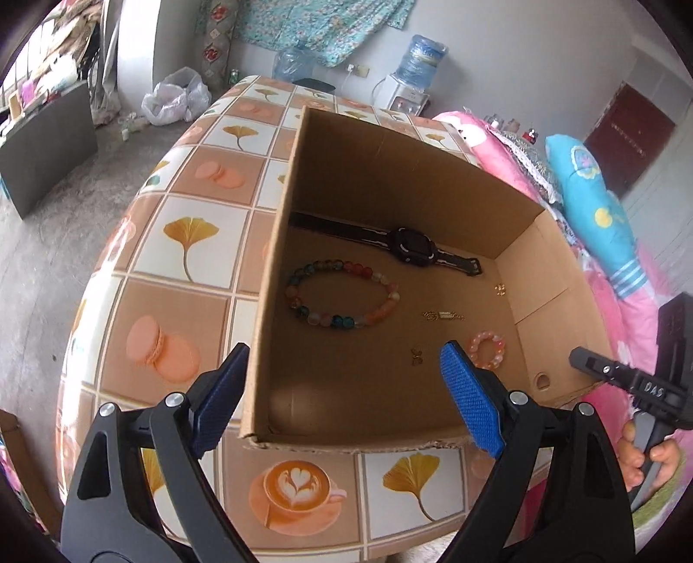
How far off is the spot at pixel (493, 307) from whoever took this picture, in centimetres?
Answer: 28.5 cm from the camera.
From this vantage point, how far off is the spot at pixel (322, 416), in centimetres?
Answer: I'd estimate 16.8 cm.
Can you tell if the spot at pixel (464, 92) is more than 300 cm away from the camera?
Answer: no
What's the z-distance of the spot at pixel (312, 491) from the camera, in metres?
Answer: The camera is 0.135 m from the spot at pixel (312, 491).
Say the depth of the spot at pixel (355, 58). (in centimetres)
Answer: About 139.2 cm.
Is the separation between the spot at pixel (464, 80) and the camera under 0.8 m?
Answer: no
